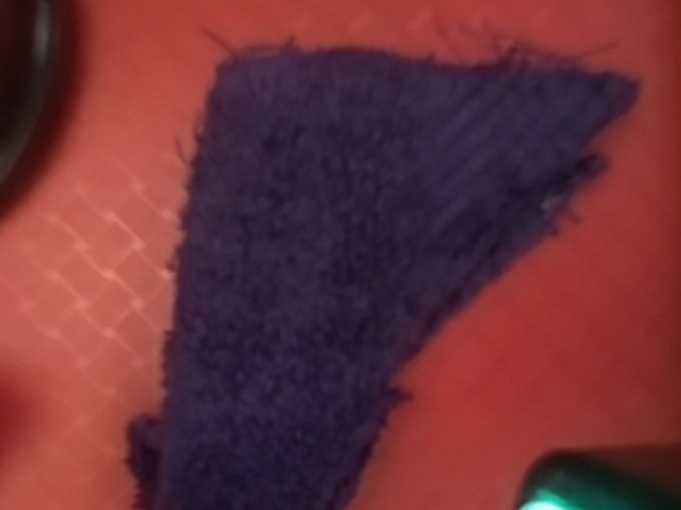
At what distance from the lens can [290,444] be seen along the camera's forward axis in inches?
4.39

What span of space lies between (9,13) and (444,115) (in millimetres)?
82

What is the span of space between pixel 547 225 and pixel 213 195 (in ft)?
0.205

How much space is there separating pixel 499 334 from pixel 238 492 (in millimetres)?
57

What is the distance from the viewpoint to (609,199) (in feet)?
0.430

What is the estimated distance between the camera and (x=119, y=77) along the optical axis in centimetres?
13.4

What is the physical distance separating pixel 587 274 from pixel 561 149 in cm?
2.5

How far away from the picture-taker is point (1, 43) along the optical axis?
0.118 meters

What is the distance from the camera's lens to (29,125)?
12.6 cm

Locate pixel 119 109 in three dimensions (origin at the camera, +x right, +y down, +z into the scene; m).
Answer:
(-0.045, -0.030, 0.134)

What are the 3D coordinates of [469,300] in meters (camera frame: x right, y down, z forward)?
(0.024, 0.008, 0.128)

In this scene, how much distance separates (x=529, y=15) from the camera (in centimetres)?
13.4

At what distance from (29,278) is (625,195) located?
0.390ft

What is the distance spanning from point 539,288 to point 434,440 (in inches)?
1.39

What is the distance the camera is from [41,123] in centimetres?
13.3

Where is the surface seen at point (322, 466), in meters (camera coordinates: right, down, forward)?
(-0.003, 0.036, 0.112)

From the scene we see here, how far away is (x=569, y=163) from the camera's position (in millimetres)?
123

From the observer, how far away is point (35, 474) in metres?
0.128
